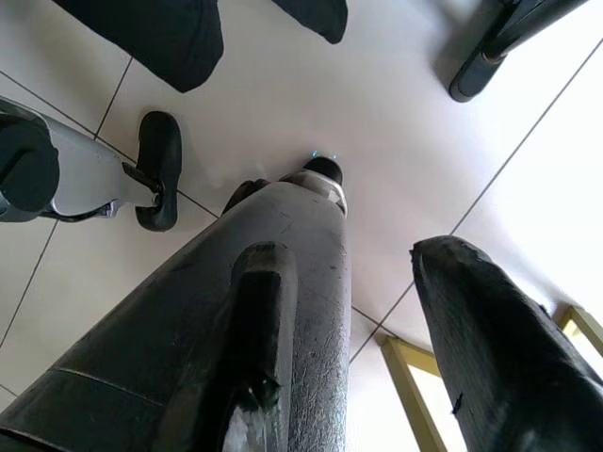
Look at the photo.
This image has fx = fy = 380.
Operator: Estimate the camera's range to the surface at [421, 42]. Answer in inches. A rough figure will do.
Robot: 21 in
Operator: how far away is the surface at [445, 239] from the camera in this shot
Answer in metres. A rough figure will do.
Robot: 0.09 m
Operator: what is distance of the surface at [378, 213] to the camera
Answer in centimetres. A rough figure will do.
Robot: 62 cm
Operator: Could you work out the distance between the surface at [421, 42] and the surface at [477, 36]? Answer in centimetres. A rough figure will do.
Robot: 8 cm
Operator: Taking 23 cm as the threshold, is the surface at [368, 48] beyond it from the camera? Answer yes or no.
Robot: yes
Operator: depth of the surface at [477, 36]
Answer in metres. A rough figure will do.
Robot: 0.53 m
